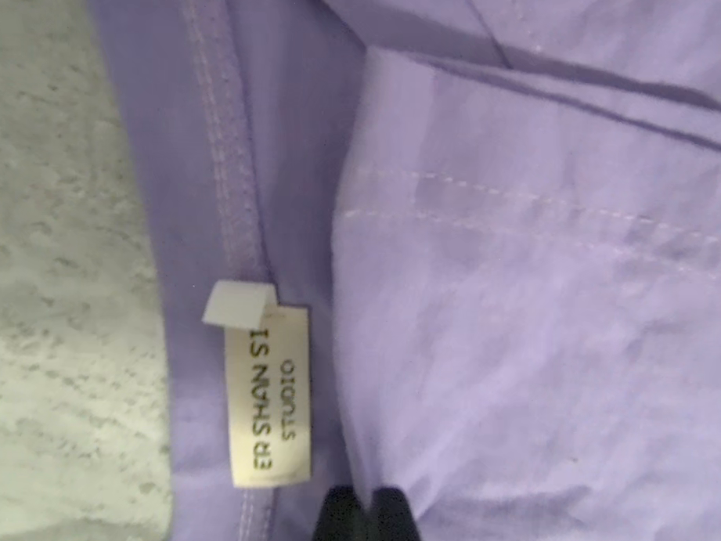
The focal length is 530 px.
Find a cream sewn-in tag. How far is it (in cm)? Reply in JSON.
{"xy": [271, 351], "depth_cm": 10.7}
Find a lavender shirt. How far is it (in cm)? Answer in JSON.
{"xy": [625, 87], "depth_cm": 9.0}
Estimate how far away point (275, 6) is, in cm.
9.1
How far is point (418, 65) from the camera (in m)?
0.089
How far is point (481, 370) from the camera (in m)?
0.105
